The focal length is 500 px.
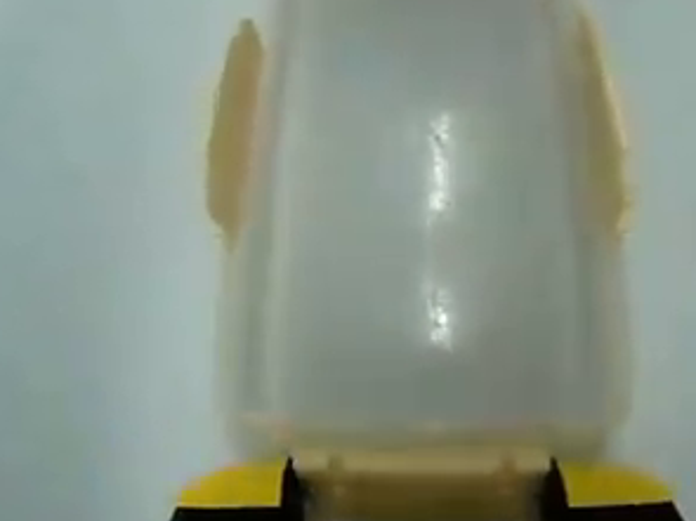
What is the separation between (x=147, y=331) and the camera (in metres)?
0.149

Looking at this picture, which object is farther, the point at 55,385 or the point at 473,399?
the point at 55,385

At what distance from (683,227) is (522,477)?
0.295 ft

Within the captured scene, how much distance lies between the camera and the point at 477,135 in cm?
14.5

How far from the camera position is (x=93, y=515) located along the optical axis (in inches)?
5.45

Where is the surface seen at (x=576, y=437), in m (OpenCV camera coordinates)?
(0.061, 0.050, 0.121)

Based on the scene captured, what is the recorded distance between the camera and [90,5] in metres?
0.192

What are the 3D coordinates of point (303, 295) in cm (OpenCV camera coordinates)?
(-1.3, 1.0, 14.3)

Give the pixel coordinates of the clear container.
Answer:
[425, 215]

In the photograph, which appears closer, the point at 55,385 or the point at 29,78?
the point at 55,385

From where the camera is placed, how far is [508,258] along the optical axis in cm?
13.6

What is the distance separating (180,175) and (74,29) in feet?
0.362

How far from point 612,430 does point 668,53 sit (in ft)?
0.432

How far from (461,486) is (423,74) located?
0.403 ft

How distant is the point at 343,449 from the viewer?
0.130m

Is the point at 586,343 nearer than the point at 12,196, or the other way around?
the point at 586,343

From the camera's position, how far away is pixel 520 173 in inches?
5.53

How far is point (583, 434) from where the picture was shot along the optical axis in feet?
0.396
